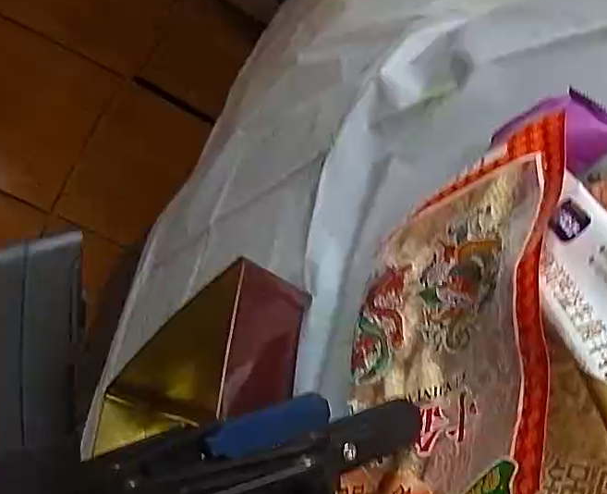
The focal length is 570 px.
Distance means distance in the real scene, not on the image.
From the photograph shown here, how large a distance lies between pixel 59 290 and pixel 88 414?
2.494 feet

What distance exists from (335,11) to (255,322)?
0.447 meters

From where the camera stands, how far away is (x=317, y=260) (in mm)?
373

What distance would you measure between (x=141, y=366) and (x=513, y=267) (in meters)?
0.382

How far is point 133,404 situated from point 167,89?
102.9 cm

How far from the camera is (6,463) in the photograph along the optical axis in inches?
5.15

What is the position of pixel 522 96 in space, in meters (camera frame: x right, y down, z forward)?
(0.113, -0.087, 0.287)

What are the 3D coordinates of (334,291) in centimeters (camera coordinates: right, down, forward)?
(1.9, 2.7, 34.6)

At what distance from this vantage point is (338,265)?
360 mm

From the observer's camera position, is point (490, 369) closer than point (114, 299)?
Yes

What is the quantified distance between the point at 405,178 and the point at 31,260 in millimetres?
235

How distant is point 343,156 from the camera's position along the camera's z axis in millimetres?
402

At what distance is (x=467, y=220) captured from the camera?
0.215 meters

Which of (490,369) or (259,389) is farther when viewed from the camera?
(259,389)

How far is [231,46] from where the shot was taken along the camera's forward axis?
59.09 inches

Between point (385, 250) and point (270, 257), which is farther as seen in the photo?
point (270, 257)

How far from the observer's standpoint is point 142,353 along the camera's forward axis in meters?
0.463

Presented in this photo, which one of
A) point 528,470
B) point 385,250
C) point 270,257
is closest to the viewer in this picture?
point 528,470

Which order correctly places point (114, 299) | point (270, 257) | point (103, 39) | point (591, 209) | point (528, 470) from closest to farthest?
point (528, 470), point (591, 209), point (270, 257), point (114, 299), point (103, 39)

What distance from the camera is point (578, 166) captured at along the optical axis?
0.220 meters

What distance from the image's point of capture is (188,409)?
1.509 ft

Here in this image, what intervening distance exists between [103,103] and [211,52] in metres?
0.335

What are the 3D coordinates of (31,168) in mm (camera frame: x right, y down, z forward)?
(-602, -203, 1157)
